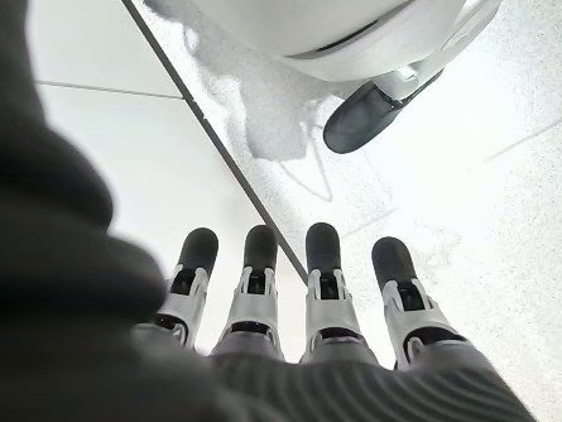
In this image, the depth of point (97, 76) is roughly 15.2in.
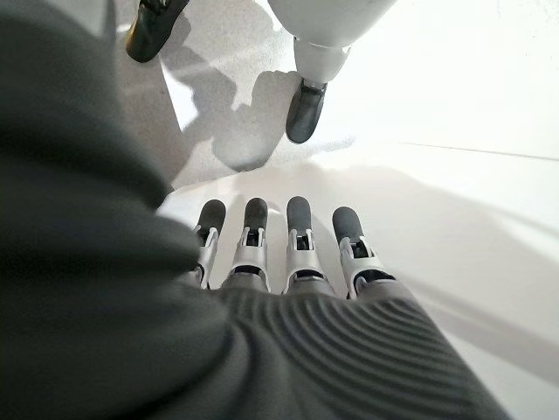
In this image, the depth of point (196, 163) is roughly 24.2in.
